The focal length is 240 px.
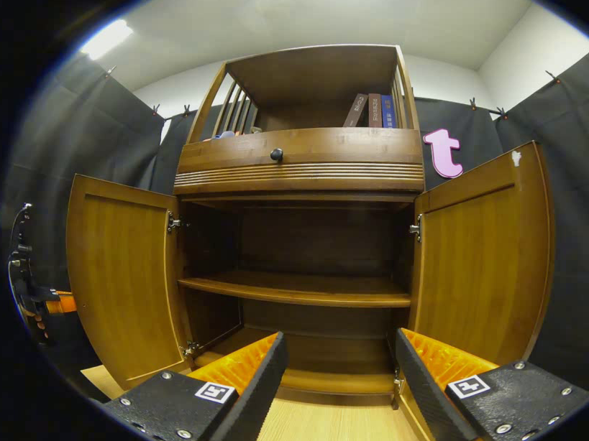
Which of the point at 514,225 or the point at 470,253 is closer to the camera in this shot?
the point at 514,225

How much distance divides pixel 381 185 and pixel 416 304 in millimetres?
257

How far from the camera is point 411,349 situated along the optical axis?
9.7cm

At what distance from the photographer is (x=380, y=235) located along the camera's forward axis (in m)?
0.751

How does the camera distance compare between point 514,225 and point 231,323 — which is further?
point 231,323

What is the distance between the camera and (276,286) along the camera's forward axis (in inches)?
21.00

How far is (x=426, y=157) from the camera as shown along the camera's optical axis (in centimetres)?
90.6

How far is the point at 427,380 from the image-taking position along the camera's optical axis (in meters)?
0.065

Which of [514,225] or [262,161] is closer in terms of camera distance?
[514,225]

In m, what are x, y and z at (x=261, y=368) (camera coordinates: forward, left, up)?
(0.097, 0.022, -0.087)

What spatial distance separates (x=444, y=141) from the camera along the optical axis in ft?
2.941

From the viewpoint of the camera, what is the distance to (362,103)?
65.9 cm

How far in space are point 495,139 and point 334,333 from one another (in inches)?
54.58

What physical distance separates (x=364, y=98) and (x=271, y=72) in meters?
0.363

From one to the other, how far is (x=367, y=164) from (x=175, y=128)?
1213 millimetres

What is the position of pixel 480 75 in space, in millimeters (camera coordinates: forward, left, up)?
(1466, -2006, 1991)

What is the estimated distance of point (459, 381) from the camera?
0.167 ft

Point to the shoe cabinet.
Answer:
[300, 169]
